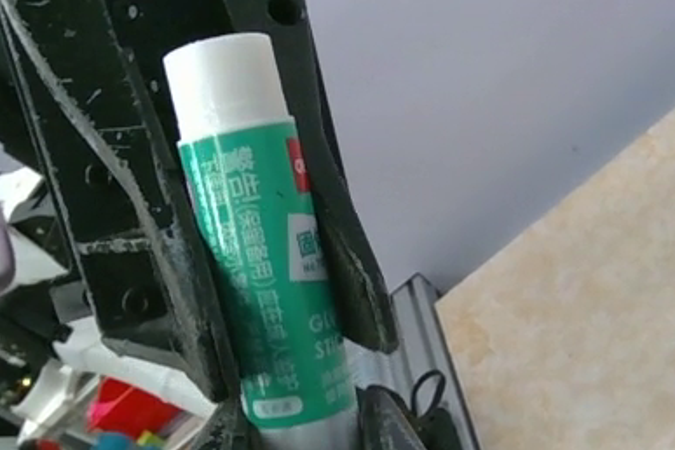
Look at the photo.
the white cap at (x=224, y=82) observed depth (metres):
0.112
the white cap at (x=224, y=82) span across (metres):
0.016
measured distance the white cap at (x=224, y=82) to the green glue stick at (x=239, y=138) (metres):
0.008
the green glue stick at (x=239, y=138) camera depth (metres):
0.113
